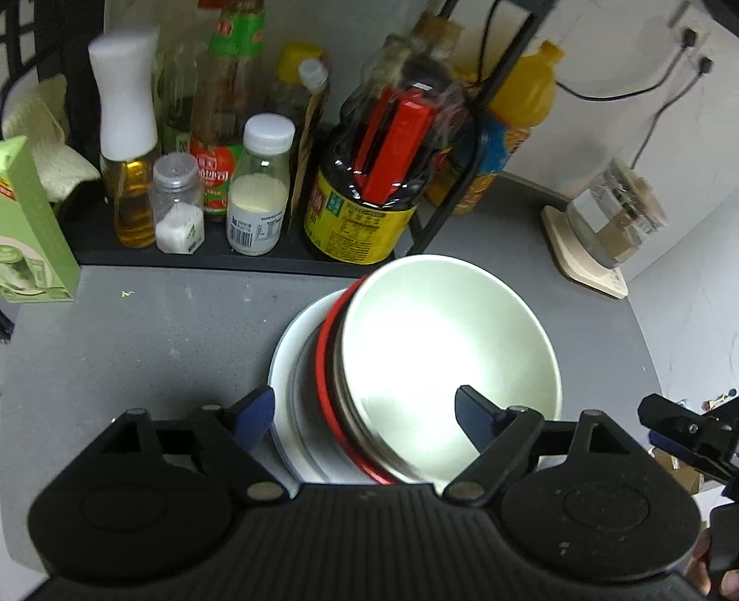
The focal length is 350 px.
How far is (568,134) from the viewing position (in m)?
0.457

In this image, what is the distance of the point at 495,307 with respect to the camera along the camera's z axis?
0.779 feet

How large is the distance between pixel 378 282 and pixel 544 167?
502 millimetres

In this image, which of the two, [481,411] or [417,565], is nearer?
[417,565]

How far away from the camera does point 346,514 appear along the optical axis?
5.3 cm

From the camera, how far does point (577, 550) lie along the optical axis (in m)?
0.038

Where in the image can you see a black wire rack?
(194, 259)

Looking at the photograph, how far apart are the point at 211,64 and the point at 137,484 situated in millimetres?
269

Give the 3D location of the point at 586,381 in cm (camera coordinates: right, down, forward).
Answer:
(31.6, 10.5, 42.3)

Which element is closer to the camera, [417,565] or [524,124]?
[417,565]

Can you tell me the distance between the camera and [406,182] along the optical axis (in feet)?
0.906

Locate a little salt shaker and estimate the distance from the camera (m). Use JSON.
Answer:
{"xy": [177, 206], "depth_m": 0.240}

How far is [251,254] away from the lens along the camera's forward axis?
0.318 m

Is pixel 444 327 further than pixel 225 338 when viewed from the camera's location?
No

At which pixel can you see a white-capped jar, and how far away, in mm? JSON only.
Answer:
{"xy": [260, 194], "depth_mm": 268}

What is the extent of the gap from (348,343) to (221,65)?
0.223 m

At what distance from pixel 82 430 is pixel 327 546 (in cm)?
27.9

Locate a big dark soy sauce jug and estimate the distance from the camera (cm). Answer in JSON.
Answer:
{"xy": [370, 194], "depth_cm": 26.5}

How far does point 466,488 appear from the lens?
0.061 metres

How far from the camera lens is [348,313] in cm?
18.8

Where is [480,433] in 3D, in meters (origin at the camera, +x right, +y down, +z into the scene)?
(0.042, 0.047, 0.120)

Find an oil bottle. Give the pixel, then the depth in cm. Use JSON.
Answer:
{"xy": [127, 153], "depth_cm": 19.8}
